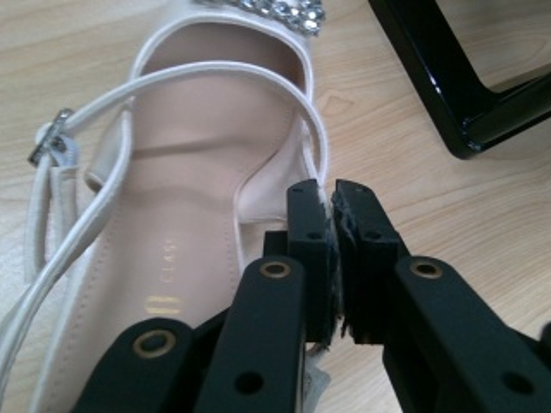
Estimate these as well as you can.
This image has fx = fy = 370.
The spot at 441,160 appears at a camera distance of 21.5 centimeters.
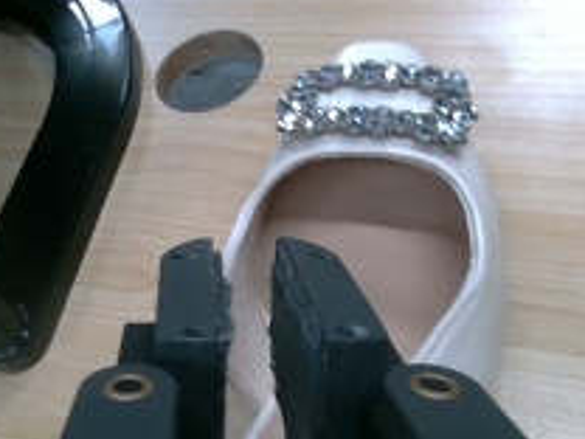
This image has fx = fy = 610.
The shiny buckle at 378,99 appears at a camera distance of 18.8 centimeters.
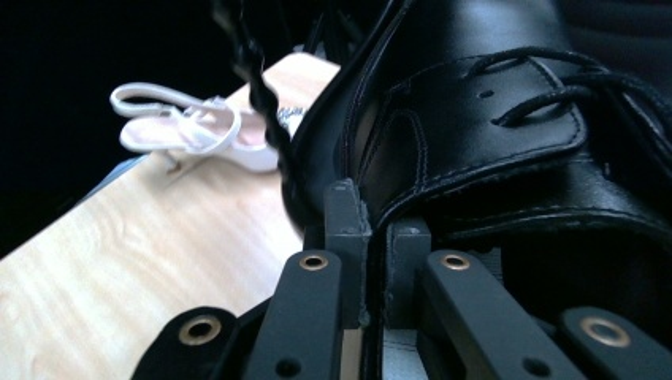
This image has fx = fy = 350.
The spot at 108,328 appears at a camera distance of 31.0 centimeters.
